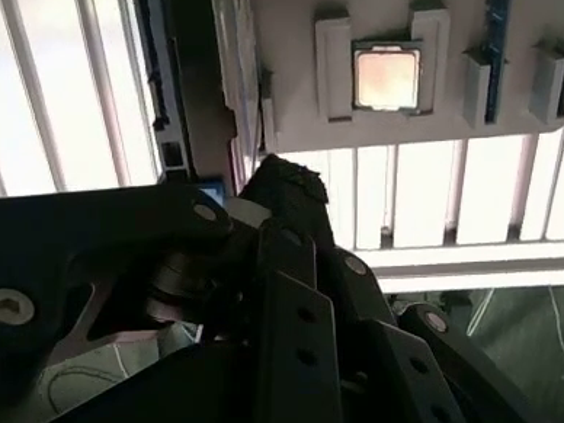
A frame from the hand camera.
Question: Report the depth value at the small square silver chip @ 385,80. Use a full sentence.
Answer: The range from the camera to the small square silver chip @ 385,80 is 302 mm.

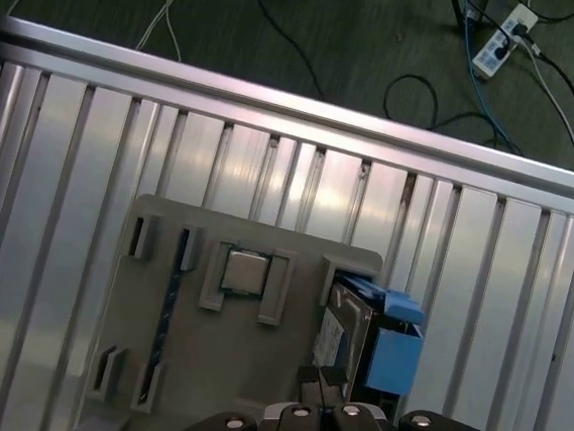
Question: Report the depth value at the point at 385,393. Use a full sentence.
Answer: The range from the camera to the point at 385,393 is 174 mm.

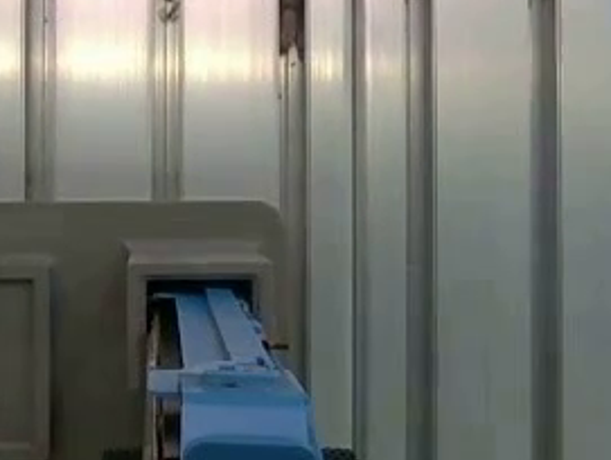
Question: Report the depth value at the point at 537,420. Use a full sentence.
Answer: The range from the camera to the point at 537,420 is 307 mm.

